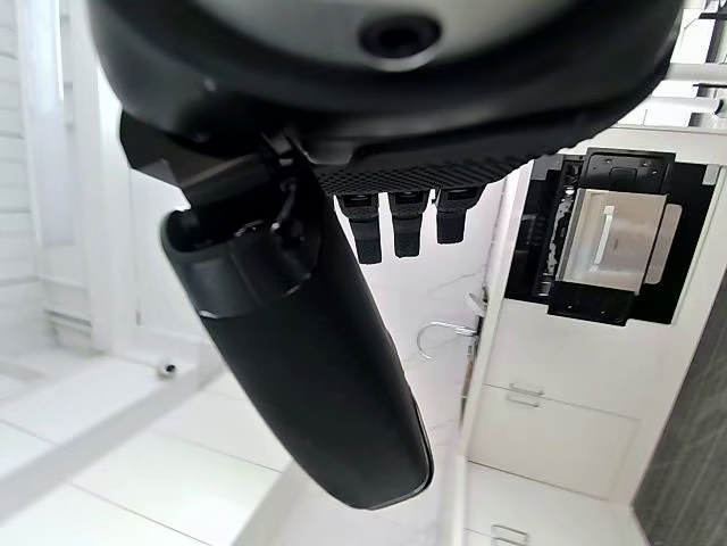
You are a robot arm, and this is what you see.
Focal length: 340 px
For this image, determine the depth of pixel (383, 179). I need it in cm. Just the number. 7.5
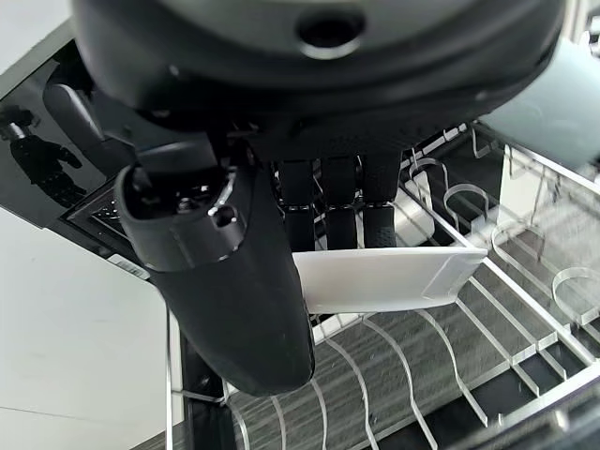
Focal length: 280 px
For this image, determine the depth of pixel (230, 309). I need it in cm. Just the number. 6.8
